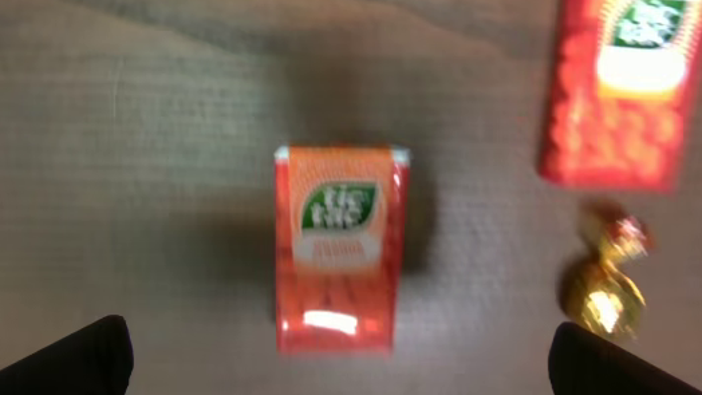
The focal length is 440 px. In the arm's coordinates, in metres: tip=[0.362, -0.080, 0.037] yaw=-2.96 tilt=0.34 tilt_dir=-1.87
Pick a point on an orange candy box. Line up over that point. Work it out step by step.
Orange candy box: pixel (334, 247)
Going straight down, the gripper lands at: (320, 282)
Gap right in the picture ≈ 0.005 m
Gap up in the picture ≈ 0.011 m
Picture right, in the arm's axes = (cos(yaw), sin(yaw)) = (cos(-2.96), sin(-2.96)) = (-0.984, -0.181)
Picture up, in the arm's axes = (-sin(yaw), cos(yaw)) = (0.181, -0.984)
Move = gap right × picture right + gap up × picture up = 0.005 × (-0.984, -0.181) + 0.011 × (0.181, -0.984) = (-0.003, -0.012) m
New position = tip + move = (0.362, -0.080) + (-0.003, -0.012) = (0.359, -0.092) m
Length of the move = √((-0.003)² + (-0.012)²) = 0.012 m
Lined up already (within 0.02 m)? 0.012 < 0.02, so yes
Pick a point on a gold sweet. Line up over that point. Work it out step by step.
Gold sweet: pixel (608, 281)
Going straight down, the gripper lands at: (320, 282)
Gap right in the picture ≈ 0.096 m
Gap up in the picture ≈ -0.003 m
Picture right, in the arm's axes = (cos(yaw), sin(yaw)) = (cos(-2.96), sin(-2.96)) = (-0.984, -0.181)
Picture up, in the arm's axes = (-sin(yaw), cos(yaw)) = (0.181, -0.984)
Move = gap right × picture right + gap up × picture up = 0.096 × (-0.984, -0.181) + (-0.003) × (0.181, -0.984) = (-0.095, -0.014) m
New position = tip + move = (0.362, -0.080) + (-0.095, -0.014) = (0.267, -0.094) m
Length of the move = √((-0.095)² + (-0.014)²) = 0.096 m
Lined up already (within 0.02 m)? 0.096 ≥ 0.02, so no
